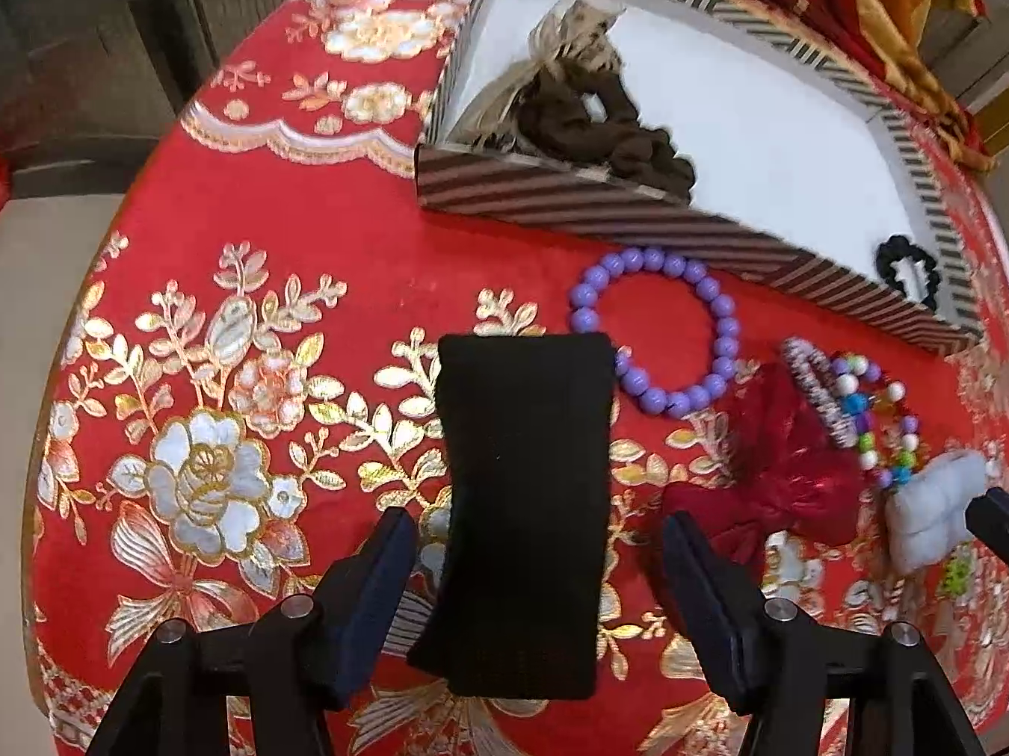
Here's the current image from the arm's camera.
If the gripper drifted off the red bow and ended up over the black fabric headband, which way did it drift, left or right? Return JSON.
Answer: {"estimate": "left"}
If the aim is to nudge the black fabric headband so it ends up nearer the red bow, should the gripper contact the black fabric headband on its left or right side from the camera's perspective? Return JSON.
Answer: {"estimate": "left"}
